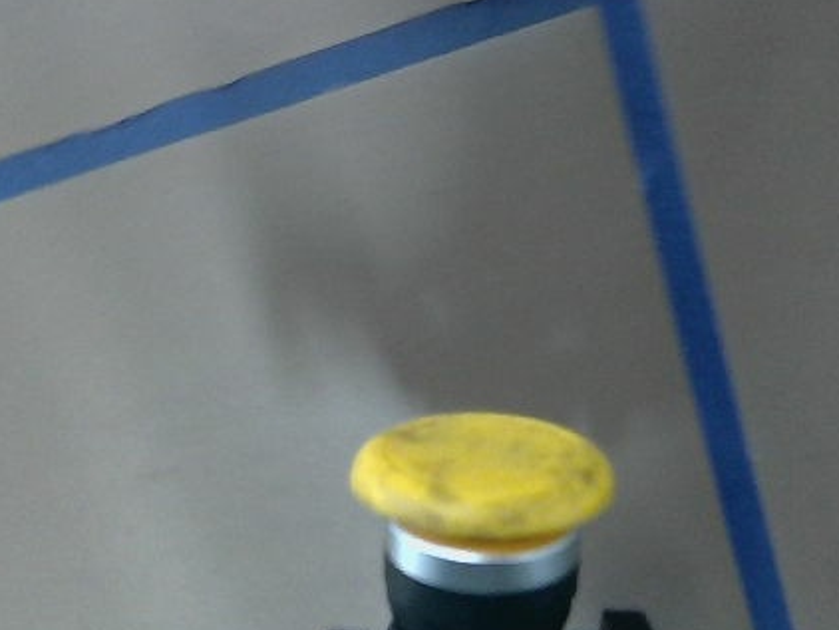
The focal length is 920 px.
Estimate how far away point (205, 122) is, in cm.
22.6
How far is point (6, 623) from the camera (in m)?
0.258
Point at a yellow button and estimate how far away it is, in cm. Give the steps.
Position in the image: (476, 479)
Edge pixels: (352, 468), (612, 491)
Size in pixels = sqrt((612 - 352)**2 + (491 - 468)**2) = 261 px
True size ~ 4.3 cm
Distance from the camera = focal length * true size / size in pixels = 920 * 4.3 / 261 = 15.2 cm
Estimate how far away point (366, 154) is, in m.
0.225
